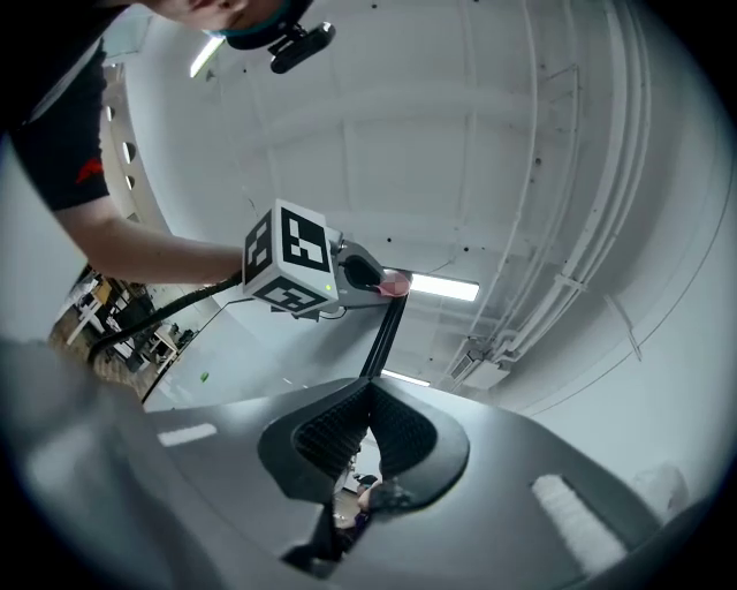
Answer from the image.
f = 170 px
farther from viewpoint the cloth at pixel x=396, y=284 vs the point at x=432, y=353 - the point at x=432, y=353
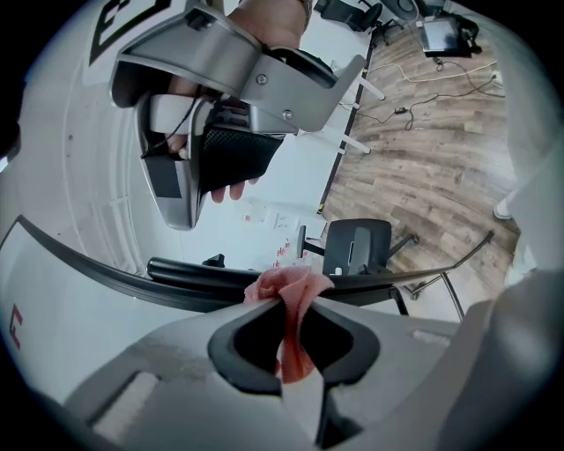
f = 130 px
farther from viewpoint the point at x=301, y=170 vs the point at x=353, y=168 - the point at x=301, y=170
